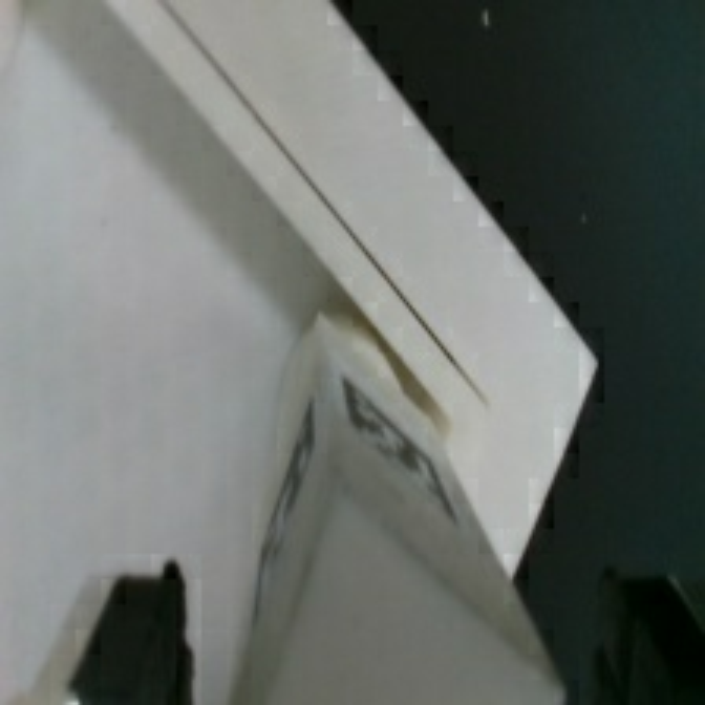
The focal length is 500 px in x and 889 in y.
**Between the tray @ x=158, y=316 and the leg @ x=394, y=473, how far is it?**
8.8 centimeters

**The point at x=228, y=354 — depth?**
13.8 centimeters

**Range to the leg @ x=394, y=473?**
7.1 centimeters

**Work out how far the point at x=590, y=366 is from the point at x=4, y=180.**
14.9 centimeters

